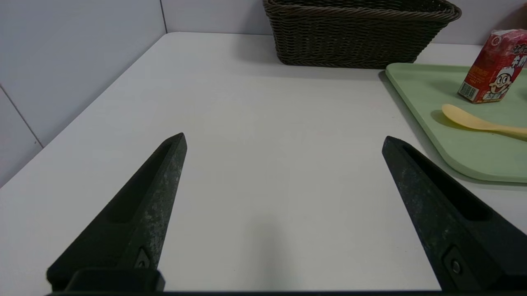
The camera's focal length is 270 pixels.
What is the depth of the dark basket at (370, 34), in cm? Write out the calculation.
Physical size ≈ 24.8 cm
Opposite edges: (273, 34), (436, 34)
Apparent size = 436 − 273 = 163 px
Depth = focal length × physical size / apparent size = 270 × 24.8 / 163 = 41.1 cm
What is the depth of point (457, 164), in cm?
26.3
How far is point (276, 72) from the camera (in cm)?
43.8
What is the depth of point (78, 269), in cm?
6.0
